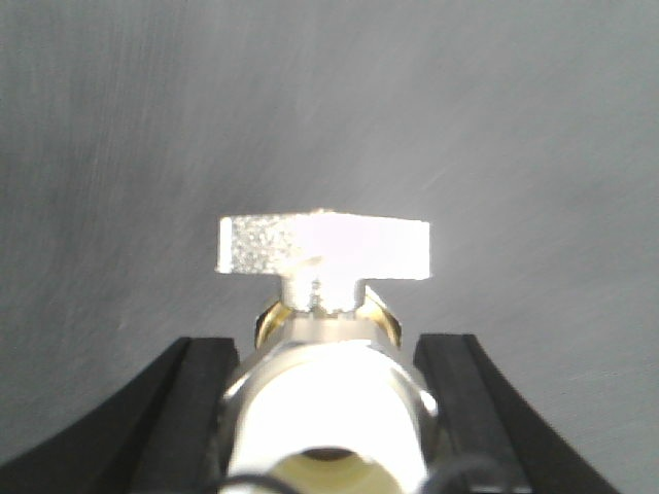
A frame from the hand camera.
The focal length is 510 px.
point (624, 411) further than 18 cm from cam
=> Yes
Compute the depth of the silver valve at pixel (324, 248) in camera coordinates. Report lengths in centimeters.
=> 10.4 cm
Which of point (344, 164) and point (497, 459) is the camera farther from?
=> Point (344, 164)
